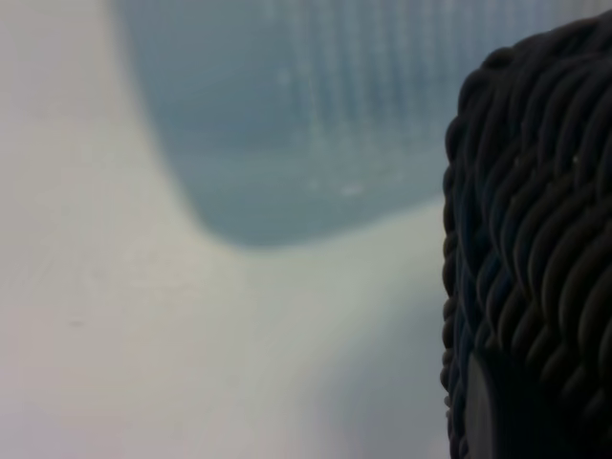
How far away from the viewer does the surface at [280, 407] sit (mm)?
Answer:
270
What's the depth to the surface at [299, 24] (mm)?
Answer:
212
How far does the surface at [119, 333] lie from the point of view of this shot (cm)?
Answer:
22.8
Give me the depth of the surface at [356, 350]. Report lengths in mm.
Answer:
276
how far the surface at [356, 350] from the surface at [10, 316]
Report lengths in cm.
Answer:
16.8
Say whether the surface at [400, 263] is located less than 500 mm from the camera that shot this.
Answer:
yes
